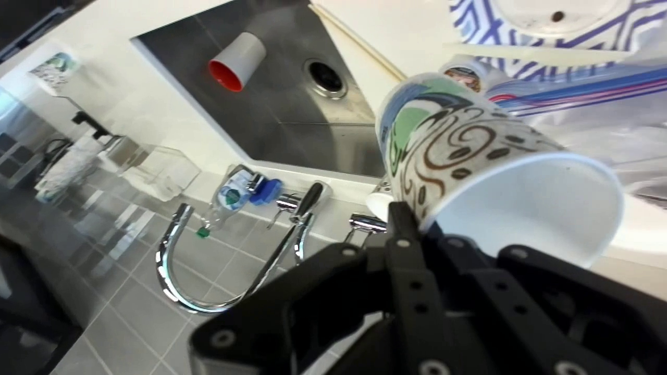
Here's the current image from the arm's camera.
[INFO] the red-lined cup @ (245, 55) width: 0.081 m
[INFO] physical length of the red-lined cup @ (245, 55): 0.138 m
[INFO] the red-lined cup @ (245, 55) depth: 0.860 m
